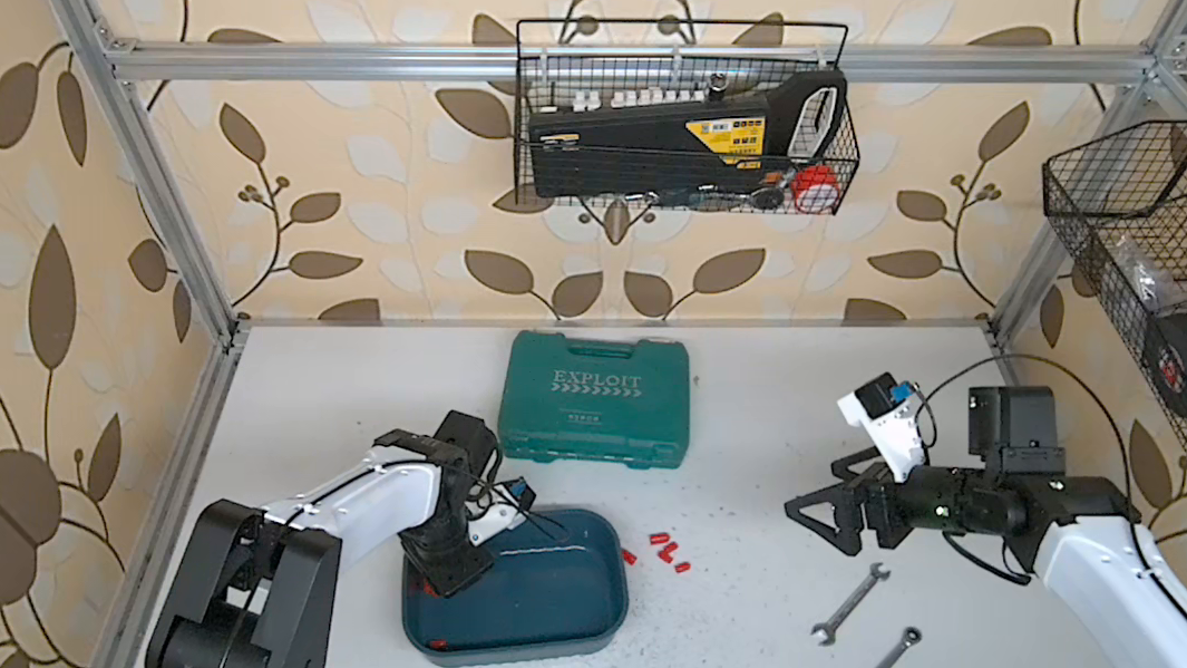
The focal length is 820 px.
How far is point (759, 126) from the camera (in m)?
0.836
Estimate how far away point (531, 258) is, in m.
1.175
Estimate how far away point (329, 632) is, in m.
0.532
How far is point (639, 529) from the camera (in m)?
1.013
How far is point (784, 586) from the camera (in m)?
0.967
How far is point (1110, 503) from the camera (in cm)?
58.9
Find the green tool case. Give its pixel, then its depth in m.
(563, 400), 1.081 m
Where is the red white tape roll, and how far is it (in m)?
(815, 187), 0.875 m
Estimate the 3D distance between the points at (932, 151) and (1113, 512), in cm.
60.1
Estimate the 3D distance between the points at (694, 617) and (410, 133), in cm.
67.7
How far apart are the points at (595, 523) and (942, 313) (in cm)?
68.4
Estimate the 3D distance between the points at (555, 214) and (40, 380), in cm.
64.2
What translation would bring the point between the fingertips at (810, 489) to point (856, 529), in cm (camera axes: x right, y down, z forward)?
1.0, 2.5, -10.1
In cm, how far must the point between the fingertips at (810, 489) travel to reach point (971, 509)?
16.4
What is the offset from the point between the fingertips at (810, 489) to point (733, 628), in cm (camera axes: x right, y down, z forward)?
-5.3, 17.1, 11.5
